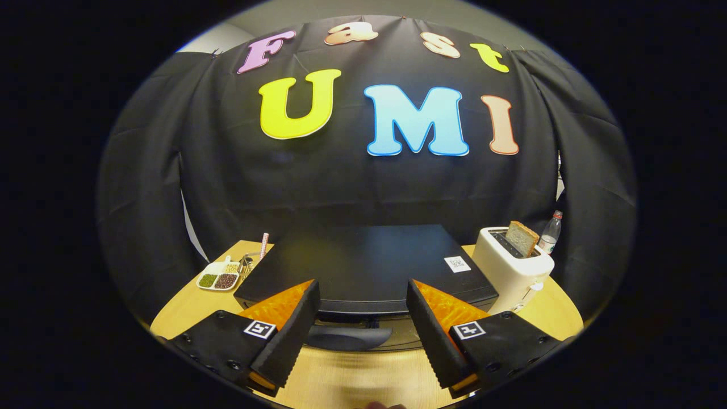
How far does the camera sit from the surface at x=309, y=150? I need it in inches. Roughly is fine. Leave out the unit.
21
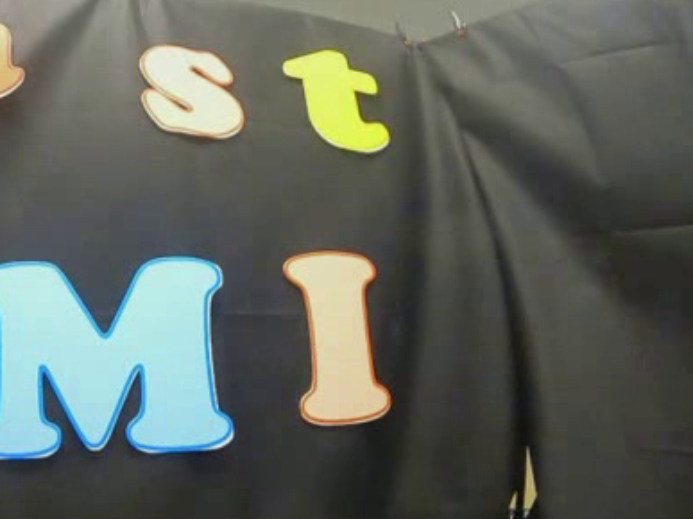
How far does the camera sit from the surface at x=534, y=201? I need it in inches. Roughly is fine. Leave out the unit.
44
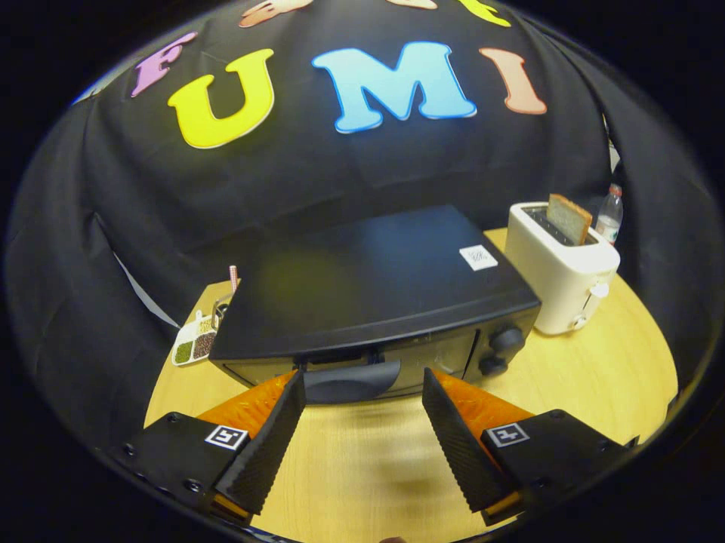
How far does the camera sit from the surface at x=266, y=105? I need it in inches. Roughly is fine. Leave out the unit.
16
